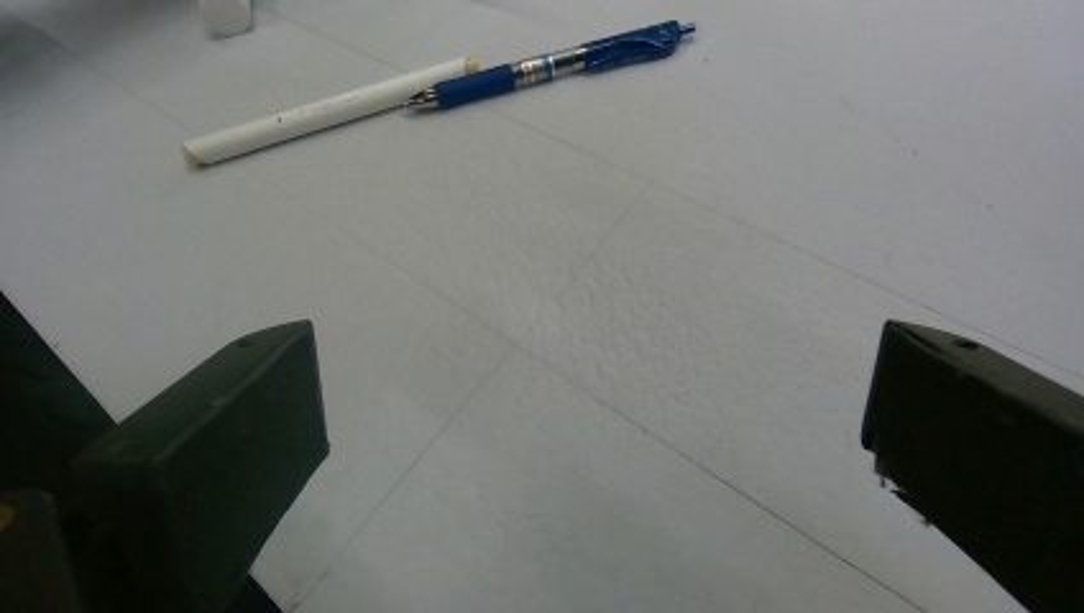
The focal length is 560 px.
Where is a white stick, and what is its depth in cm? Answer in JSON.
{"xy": [382, 95], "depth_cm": 27.3}
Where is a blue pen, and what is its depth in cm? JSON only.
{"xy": [642, 44], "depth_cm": 26.8}
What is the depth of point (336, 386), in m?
0.20
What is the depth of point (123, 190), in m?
0.27
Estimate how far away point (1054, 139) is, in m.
0.22
